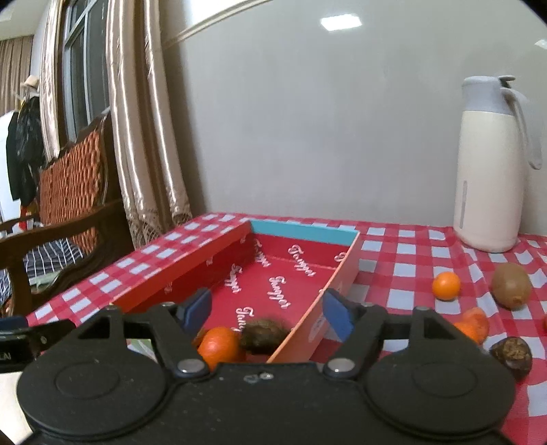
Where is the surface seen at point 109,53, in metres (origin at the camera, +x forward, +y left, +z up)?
(0.500, 0.464, 0.523)

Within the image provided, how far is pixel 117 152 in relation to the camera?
0.601m

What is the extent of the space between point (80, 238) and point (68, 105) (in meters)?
1.298

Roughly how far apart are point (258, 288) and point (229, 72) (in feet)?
1.682

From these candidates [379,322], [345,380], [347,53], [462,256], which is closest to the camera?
[345,380]

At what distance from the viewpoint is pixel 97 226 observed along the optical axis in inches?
27.60

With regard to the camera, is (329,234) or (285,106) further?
(285,106)

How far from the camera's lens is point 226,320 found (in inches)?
9.88

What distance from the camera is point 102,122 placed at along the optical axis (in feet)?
2.169

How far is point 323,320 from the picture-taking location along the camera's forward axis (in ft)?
0.663

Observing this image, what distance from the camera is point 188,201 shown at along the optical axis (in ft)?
2.253

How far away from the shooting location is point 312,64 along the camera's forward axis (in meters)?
0.429

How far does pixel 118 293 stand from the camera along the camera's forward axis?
31.9 centimetres

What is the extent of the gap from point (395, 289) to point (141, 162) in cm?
63.5

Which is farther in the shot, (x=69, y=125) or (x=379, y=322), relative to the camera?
(x=69, y=125)

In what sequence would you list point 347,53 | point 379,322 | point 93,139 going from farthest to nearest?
point 93,139, point 347,53, point 379,322

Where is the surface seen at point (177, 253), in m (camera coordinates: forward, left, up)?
(0.429, 0.157, -0.037)

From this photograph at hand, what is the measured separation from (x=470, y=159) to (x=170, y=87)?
2.480 feet

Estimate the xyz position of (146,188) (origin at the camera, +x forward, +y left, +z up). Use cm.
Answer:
(61.9, 32.1, 11.6)

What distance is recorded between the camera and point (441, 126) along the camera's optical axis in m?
0.353

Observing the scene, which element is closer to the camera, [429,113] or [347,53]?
[429,113]

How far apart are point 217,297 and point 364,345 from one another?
0.247 meters

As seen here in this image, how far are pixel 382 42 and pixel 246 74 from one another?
12.25 inches
